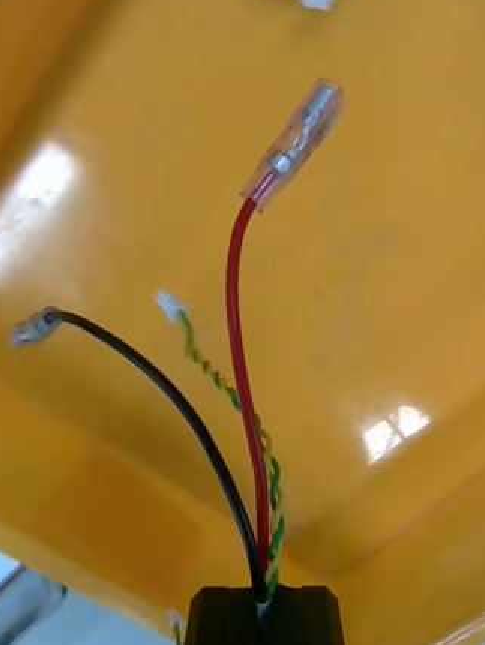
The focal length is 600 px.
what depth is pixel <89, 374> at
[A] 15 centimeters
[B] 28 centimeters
B
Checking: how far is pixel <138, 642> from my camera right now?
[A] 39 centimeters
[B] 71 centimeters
A
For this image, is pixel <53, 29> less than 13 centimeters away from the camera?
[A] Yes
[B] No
B
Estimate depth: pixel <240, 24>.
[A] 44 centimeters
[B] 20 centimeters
B
